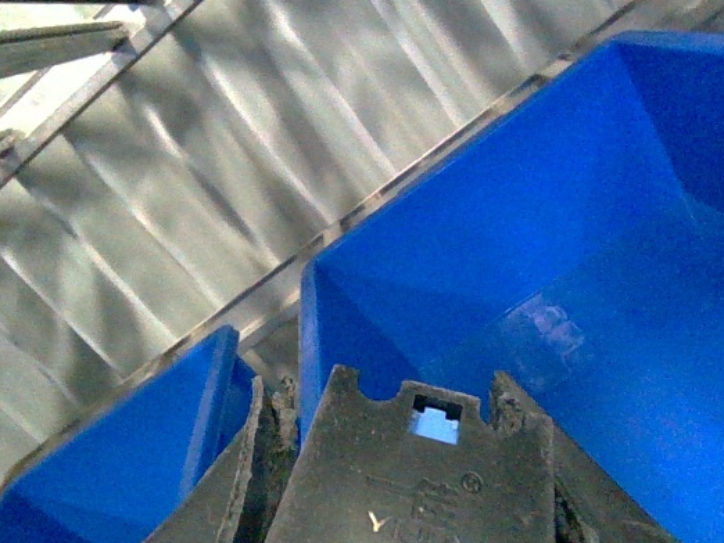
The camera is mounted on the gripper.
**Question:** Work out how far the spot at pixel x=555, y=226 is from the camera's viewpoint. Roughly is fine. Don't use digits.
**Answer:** Twenty-two inches.

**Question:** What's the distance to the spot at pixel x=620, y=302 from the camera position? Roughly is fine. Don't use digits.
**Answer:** Twenty inches.

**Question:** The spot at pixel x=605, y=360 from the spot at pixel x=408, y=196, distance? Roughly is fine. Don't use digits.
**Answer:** Nine inches.

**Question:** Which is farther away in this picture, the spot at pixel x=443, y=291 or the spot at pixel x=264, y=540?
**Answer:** The spot at pixel x=443, y=291.

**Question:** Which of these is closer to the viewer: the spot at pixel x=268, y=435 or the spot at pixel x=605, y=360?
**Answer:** The spot at pixel x=268, y=435.

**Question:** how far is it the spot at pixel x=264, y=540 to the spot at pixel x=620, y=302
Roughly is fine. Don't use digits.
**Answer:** Twenty inches.

